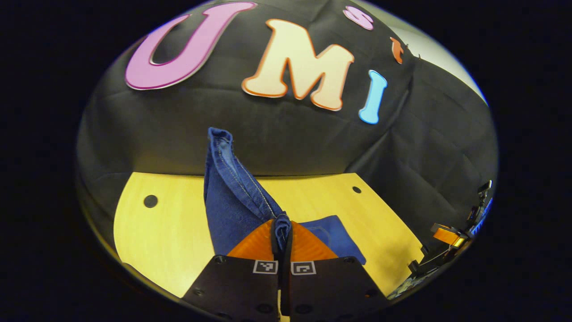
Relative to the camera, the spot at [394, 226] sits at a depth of 435 millimeters.
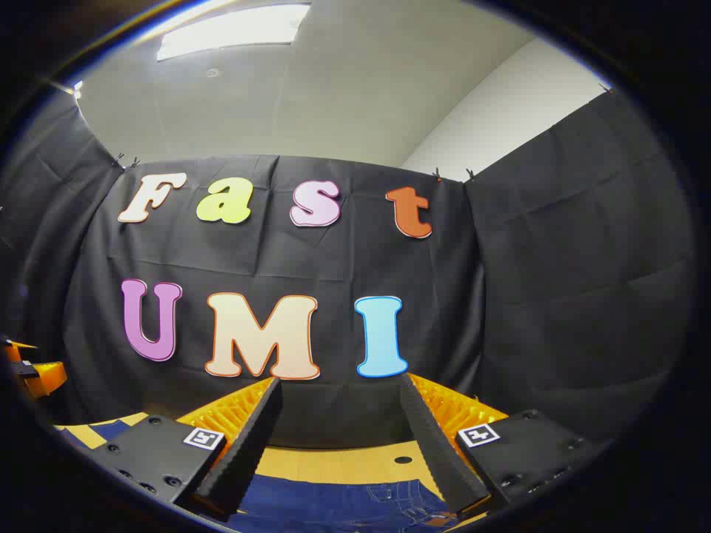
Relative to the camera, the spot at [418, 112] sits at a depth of 1976 millimeters.
